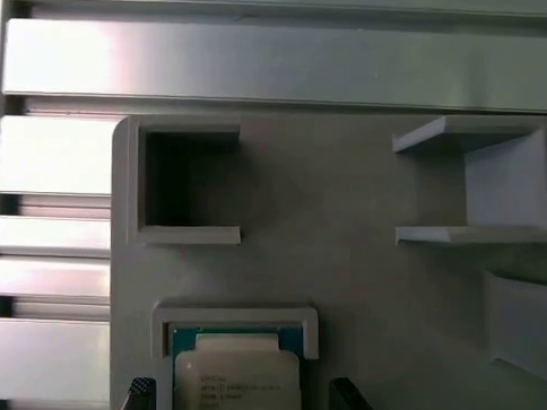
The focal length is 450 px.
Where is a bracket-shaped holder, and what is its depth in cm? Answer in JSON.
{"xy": [509, 155], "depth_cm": 14.4}
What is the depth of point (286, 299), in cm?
16.7
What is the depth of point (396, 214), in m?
0.169
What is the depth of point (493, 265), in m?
0.168
